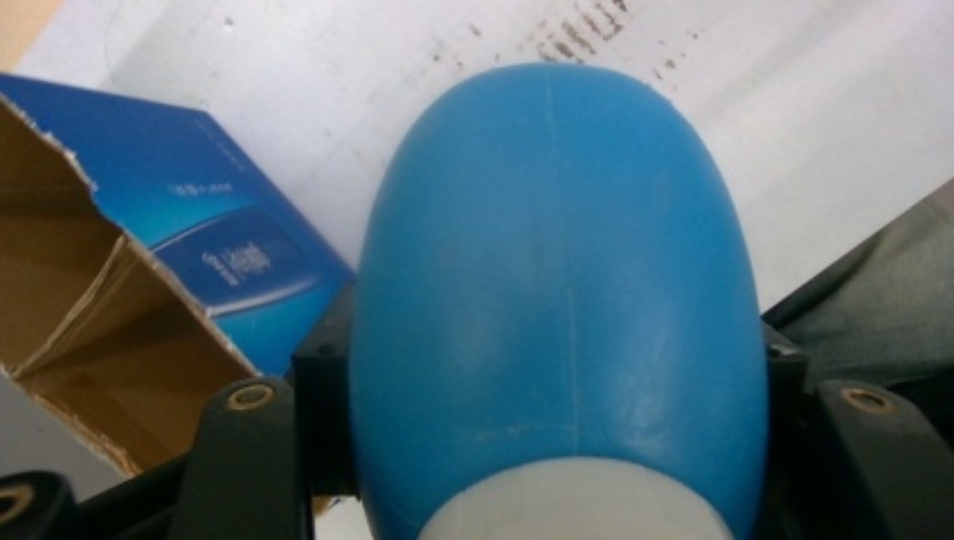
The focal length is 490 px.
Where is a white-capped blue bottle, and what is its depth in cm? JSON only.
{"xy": [559, 361], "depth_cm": 6.2}
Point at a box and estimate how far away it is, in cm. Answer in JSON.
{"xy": [174, 277], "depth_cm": 21.5}
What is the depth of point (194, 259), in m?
0.234
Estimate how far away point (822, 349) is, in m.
0.484
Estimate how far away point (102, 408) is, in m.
0.251
